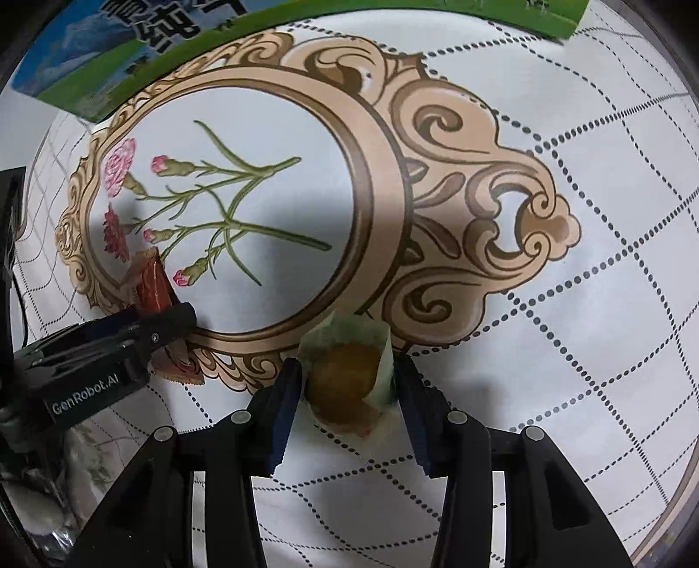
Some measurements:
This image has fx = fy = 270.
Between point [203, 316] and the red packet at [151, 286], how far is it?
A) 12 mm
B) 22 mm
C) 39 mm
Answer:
C) 39 mm
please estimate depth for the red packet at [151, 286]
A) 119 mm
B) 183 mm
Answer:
A) 119 mm
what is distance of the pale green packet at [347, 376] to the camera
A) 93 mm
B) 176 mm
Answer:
A) 93 mm
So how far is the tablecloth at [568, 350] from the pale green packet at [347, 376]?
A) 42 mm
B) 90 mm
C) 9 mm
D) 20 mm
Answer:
B) 90 mm
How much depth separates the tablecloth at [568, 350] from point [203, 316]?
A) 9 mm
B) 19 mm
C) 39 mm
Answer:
C) 39 mm
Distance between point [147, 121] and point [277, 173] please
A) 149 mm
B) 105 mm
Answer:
B) 105 mm
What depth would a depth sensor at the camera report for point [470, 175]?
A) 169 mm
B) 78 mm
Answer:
B) 78 mm
